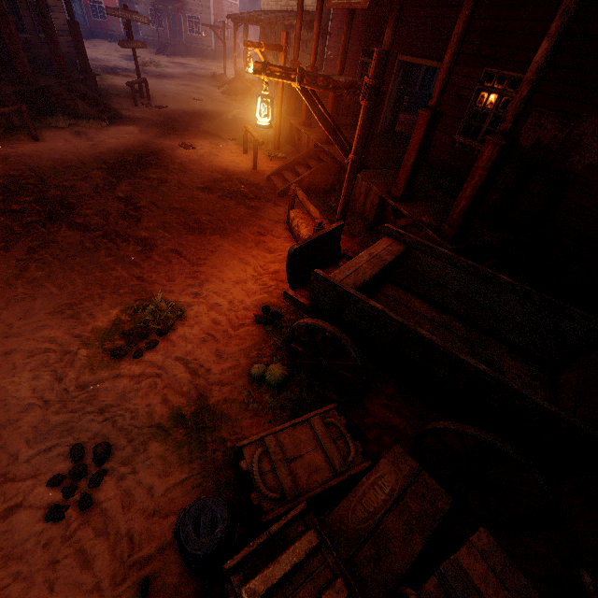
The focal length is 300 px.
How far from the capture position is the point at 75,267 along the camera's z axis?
506cm

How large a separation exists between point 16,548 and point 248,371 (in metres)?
2.48

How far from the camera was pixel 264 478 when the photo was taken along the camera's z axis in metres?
2.53

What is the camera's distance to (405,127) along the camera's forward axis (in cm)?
1285

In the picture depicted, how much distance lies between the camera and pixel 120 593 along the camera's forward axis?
2.31 metres

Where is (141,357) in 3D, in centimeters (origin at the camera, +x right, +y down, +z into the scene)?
(-206, 76, 391)

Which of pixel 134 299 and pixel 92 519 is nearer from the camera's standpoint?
pixel 92 519

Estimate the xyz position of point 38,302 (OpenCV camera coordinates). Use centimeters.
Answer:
(-382, 5, 439)

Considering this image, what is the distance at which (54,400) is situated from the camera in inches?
133

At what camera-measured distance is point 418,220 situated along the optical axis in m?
5.82

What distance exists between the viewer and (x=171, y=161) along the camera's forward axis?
923 cm

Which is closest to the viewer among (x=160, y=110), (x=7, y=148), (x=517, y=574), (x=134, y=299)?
(x=517, y=574)

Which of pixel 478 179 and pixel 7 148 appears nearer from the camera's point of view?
pixel 478 179

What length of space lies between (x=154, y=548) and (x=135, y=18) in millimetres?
18807

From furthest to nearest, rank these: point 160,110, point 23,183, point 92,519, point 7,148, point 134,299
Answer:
1. point 160,110
2. point 7,148
3. point 23,183
4. point 134,299
5. point 92,519

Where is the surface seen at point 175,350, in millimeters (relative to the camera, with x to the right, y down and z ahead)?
(-1685, 706, 4070)

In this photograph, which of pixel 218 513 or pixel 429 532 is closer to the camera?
pixel 218 513

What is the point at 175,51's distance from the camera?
30.5 meters

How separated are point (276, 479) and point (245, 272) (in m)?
3.70

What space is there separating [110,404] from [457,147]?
9.52m

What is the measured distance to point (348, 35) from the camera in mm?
7609

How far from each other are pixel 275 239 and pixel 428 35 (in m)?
7.66

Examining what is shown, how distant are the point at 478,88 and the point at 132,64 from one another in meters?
26.1
